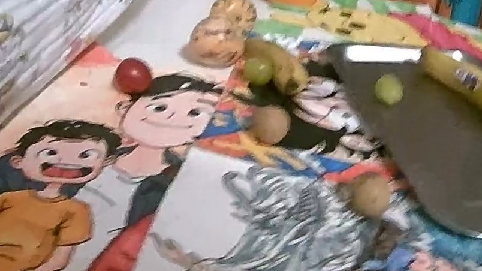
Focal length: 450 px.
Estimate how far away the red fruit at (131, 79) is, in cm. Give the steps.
Physical size ≈ 3.1 cm
Opposite edges: (125, 94), (140, 59)
Size in pixels = √((140 - 125)² + (94 - 59)²) = 38 px
Depth = focal length × physical size / size in pixels = 450 × 3.1 / 38 = 36.7 cm
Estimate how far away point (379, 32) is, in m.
0.584
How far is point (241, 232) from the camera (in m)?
0.239
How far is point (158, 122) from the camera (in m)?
0.327
